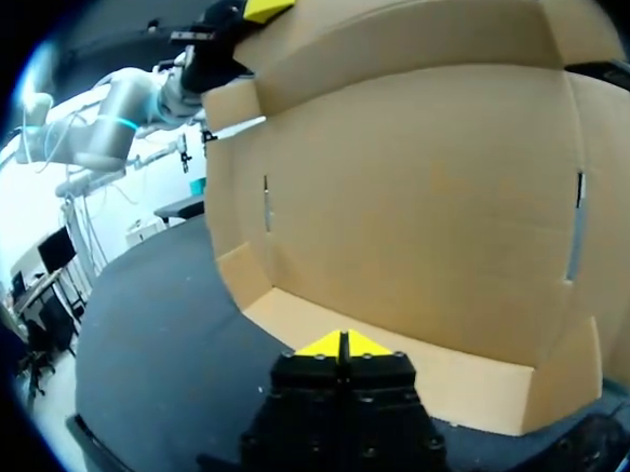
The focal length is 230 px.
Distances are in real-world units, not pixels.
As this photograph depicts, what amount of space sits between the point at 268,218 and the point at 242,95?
0.11m

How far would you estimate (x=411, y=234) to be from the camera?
0.317 ft

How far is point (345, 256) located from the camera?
129mm

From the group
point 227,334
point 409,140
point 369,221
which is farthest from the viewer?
point 227,334

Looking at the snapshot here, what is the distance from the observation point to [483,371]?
0.231 feet

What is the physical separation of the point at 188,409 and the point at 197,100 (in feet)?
1.09

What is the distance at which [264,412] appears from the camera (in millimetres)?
57

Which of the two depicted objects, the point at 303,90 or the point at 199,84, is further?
the point at 199,84

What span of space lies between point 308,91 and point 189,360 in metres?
0.19

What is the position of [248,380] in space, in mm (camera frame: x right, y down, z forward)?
(-39, 77, 101)

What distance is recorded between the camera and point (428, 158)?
0.269 ft

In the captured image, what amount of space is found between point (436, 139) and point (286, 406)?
0.12 metres

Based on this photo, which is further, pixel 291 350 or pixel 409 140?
pixel 291 350

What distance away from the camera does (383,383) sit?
64mm

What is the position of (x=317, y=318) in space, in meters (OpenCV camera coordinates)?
(0.001, 0.054, 0.142)

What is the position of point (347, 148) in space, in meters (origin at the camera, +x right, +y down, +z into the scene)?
(0.016, -0.046, 0.112)

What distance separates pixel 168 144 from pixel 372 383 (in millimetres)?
2342

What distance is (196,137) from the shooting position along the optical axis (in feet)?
6.43

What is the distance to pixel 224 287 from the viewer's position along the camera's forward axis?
0.20 meters

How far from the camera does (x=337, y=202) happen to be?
0.409ft

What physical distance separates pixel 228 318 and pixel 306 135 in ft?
0.46

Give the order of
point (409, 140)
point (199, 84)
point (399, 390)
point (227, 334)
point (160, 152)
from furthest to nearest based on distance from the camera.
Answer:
point (160, 152)
point (199, 84)
point (227, 334)
point (409, 140)
point (399, 390)

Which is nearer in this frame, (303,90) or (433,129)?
(433,129)
